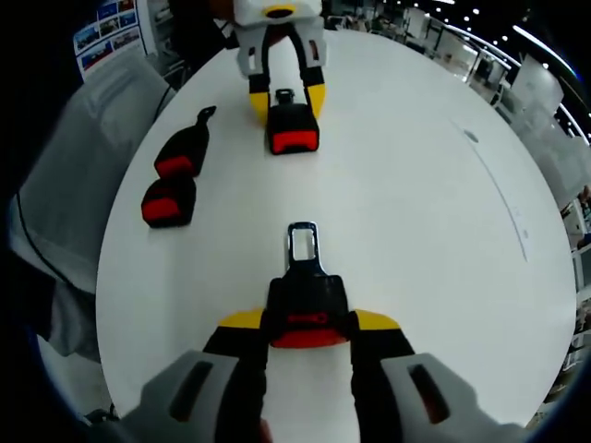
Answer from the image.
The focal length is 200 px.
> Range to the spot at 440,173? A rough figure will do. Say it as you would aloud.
nineteen centimetres
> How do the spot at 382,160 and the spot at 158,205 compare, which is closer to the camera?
the spot at 158,205
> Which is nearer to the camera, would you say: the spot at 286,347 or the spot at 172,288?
the spot at 286,347
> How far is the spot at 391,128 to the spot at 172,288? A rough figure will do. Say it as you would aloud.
thirty-one centimetres
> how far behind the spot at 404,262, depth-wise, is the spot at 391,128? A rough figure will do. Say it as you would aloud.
eight centimetres
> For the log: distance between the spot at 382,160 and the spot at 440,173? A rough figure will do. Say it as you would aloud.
nine centimetres
